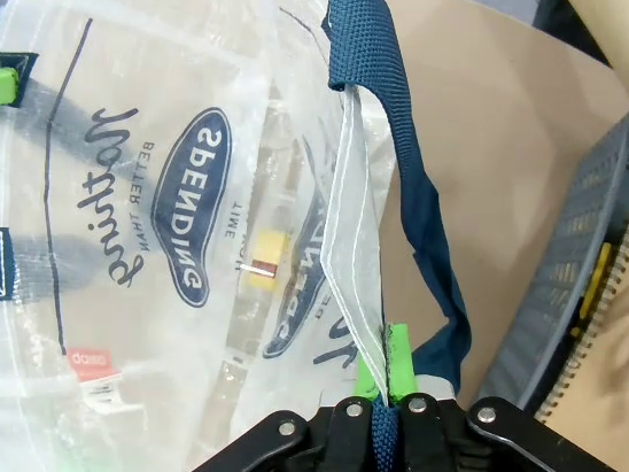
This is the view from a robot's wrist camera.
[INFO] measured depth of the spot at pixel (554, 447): 76 millimetres.
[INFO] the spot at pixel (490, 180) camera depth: 338 millimetres.
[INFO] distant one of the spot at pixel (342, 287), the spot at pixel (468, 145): The spot at pixel (468, 145).
